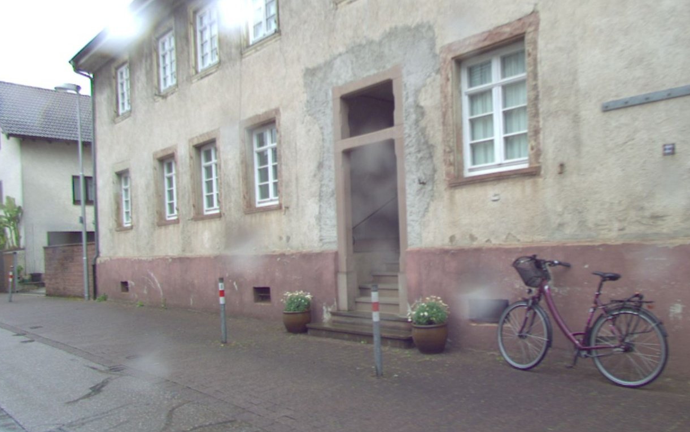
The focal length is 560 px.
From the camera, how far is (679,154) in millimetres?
4993

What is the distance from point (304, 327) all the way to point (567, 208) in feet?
14.8

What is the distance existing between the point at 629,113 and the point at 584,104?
1.62 feet

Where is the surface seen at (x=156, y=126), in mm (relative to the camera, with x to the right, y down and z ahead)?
(-4527, -2064, 14007)

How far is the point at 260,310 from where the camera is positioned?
403 inches

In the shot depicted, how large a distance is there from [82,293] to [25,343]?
8860 mm

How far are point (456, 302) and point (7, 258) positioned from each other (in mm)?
22904

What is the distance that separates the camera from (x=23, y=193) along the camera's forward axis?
2571cm

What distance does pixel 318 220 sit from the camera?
29.6ft

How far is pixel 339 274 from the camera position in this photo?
862cm

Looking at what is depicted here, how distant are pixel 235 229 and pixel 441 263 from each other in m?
5.18

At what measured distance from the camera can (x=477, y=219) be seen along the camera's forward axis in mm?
6691

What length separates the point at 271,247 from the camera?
10003 millimetres

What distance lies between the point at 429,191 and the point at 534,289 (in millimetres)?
2072

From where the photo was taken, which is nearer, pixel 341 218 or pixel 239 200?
pixel 341 218

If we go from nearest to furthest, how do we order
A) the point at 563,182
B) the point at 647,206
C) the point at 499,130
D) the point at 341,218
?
the point at 647,206
the point at 563,182
the point at 499,130
the point at 341,218

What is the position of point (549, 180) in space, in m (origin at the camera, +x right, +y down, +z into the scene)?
(2.21, -0.37, 5.99)

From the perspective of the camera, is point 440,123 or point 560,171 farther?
point 440,123

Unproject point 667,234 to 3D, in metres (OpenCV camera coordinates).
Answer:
(3.00, 0.17, 5.05)

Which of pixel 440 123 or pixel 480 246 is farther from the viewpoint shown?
pixel 440 123

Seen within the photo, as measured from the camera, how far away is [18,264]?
995 inches

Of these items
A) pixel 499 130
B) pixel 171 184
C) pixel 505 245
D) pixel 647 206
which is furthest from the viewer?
pixel 171 184

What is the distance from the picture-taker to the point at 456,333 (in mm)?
6749
